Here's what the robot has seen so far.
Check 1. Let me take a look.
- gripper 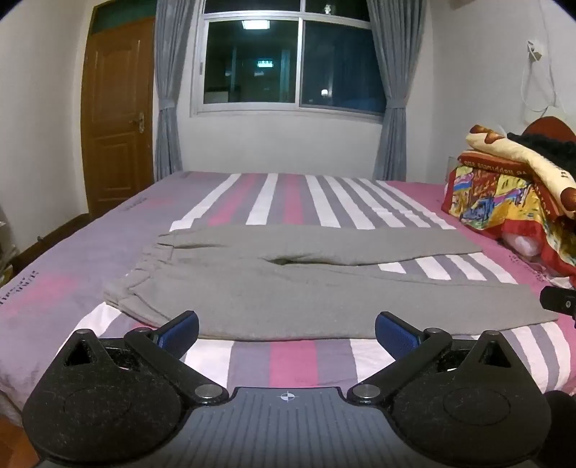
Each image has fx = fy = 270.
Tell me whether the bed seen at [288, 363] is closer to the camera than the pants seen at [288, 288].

Yes.

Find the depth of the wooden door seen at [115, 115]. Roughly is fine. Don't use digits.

Seventy inches.

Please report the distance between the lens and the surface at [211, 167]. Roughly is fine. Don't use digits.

Eighty-one inches.

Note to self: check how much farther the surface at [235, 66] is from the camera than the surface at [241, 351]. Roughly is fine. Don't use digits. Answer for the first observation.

Sixty inches.

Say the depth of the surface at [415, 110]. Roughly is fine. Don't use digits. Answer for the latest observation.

Seventy-seven inches.

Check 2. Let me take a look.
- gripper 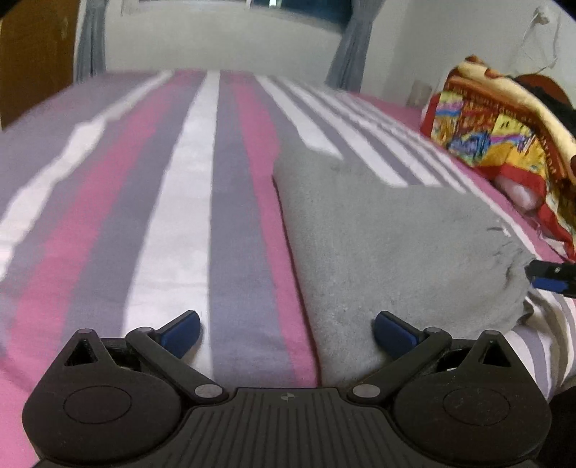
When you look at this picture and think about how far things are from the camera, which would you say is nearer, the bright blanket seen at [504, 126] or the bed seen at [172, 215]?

The bed.

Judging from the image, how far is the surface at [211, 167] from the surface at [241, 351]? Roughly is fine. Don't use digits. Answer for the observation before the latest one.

Seventy-eight inches.

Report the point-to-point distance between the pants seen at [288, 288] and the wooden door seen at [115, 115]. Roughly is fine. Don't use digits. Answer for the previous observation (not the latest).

Ninety-two inches.

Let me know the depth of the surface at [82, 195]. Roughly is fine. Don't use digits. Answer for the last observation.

Eight inches.

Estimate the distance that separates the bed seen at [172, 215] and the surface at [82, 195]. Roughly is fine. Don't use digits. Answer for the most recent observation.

Four inches.

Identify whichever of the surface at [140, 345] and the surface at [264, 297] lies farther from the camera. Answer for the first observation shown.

The surface at [264, 297].

